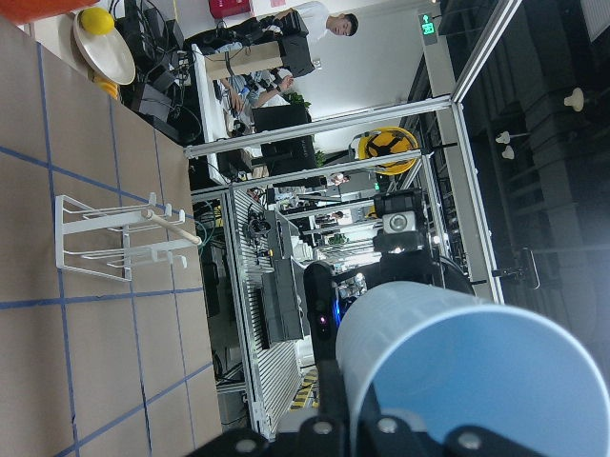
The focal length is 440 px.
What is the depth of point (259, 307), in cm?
219.3
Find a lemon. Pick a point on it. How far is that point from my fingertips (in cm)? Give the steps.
Where the fingertips would meet: at (342, 388), depth ≈ 16.0 cm
Lemon: at (96, 19), depth ≈ 108.4 cm
Forward = object depth − fingertip depth = 108.4 − 16.0 = 92.4 cm
Right of the fingertips ≈ -53.2 cm
Down from the fingertips ≈ -57.7 cm
Straight-line distance = √(forward² + right² + down²) = √(92.4² + (-53.2)² + (-57.7)²) = 121.2 cm
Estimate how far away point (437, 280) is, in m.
0.236
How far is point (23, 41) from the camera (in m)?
0.768
